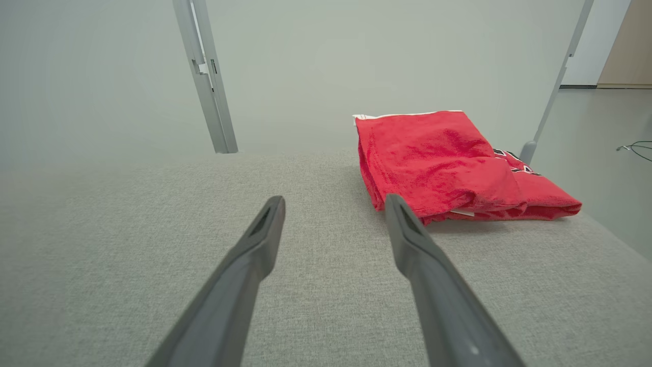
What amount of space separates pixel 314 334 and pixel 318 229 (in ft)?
0.35

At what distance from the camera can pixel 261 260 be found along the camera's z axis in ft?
0.27

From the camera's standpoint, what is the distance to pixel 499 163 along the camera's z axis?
0.890ft

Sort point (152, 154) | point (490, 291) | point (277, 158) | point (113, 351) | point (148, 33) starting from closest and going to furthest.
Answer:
point (113, 351) → point (490, 291) → point (277, 158) → point (148, 33) → point (152, 154)

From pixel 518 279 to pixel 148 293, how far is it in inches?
12.81

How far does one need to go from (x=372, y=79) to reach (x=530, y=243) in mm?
561

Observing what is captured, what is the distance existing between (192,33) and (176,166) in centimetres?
41.2

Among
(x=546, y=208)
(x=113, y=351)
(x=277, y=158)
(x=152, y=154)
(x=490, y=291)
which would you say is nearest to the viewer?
(x=113, y=351)

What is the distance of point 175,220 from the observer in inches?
11.47

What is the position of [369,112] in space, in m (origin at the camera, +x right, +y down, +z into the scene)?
(0.125, -0.205, 0.737)

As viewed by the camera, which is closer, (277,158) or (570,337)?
(570,337)

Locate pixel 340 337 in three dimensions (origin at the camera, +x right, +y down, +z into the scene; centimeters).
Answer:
(1.0, 11.3, 18.5)

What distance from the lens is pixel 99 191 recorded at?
356mm

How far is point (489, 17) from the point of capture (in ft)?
2.03

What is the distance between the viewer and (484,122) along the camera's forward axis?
762 millimetres

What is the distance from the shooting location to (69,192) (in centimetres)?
35.6

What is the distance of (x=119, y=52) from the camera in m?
0.63

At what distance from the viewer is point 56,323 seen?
192mm

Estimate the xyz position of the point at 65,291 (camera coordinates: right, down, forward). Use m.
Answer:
(-0.235, 0.097, 0.215)

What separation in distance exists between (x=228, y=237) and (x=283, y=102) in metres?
0.53

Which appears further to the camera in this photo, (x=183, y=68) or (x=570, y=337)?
(x=183, y=68)

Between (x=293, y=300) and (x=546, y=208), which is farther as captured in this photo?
(x=546, y=208)

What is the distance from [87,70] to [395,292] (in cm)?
91.7
